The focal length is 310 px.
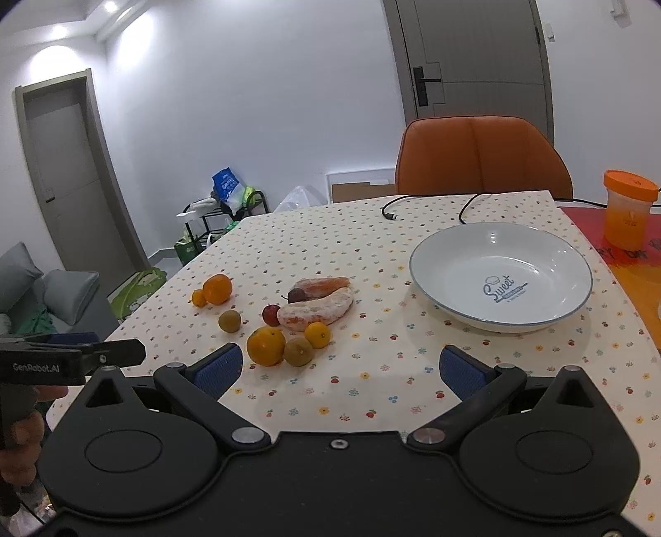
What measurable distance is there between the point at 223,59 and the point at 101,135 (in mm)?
1331

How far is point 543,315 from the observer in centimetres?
25.8

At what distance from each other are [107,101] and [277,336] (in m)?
2.980

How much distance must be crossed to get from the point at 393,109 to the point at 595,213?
55.02 inches

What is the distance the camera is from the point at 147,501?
0.104 ft

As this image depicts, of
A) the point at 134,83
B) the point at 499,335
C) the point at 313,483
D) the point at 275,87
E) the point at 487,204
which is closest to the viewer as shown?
the point at 313,483

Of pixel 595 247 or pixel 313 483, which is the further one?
pixel 595 247

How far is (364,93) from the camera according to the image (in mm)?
1547

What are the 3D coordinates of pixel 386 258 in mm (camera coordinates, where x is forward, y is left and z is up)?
(423, -64, 20)

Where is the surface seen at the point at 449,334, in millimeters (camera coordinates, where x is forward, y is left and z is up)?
(279, -105, -59)

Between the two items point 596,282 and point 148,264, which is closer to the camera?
point 596,282

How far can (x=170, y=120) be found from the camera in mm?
1887

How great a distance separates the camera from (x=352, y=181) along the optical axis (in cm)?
181.2

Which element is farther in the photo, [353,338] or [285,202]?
[285,202]

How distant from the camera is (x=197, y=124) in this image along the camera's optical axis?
6.118 ft

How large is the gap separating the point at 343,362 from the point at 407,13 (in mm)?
1803

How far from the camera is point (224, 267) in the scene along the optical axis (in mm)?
503

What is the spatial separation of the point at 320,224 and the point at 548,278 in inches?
16.19

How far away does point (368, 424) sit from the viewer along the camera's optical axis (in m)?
0.213

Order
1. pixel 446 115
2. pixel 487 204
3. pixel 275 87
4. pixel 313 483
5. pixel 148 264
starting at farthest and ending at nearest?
pixel 148 264 > pixel 275 87 > pixel 446 115 > pixel 487 204 > pixel 313 483

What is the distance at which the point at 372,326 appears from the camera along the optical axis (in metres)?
0.307

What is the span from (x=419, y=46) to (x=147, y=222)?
8.647 ft

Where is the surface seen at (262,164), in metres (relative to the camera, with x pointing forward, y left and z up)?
(1.927, 0.514, 0.720)
